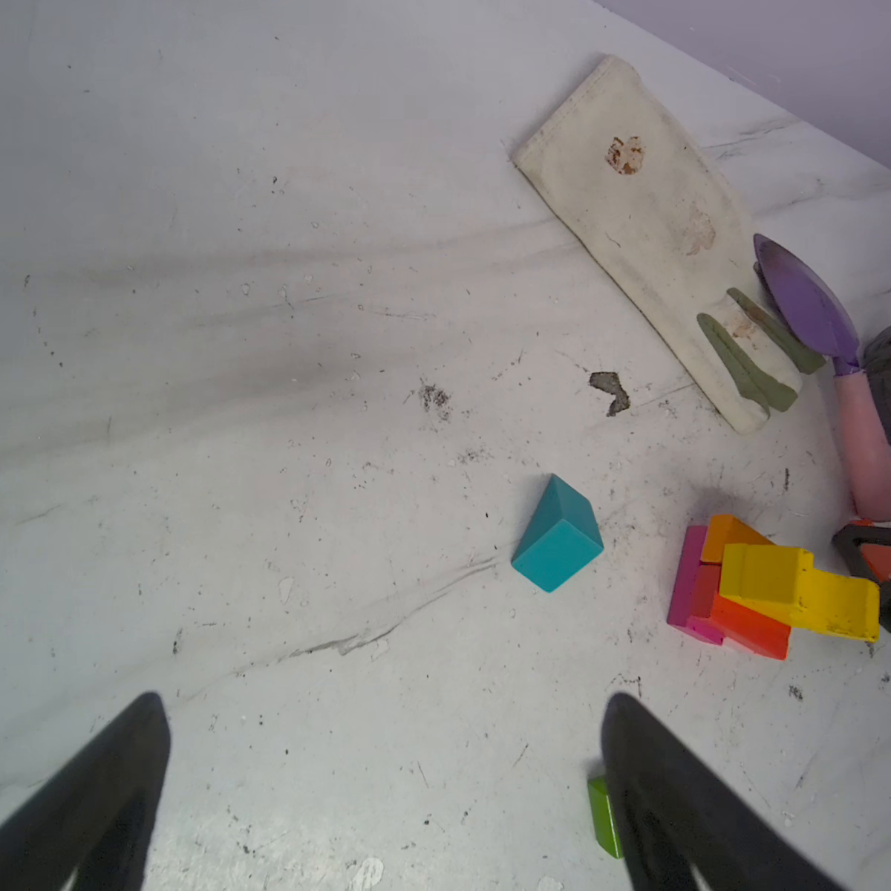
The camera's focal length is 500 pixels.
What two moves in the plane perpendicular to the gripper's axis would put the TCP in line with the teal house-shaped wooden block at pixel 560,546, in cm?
Right: 9.3 cm / down: 8.0 cm

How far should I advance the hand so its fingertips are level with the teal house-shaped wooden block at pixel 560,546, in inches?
About 6.0 in

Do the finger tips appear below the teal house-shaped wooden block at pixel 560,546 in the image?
Yes

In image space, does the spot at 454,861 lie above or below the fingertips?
Below

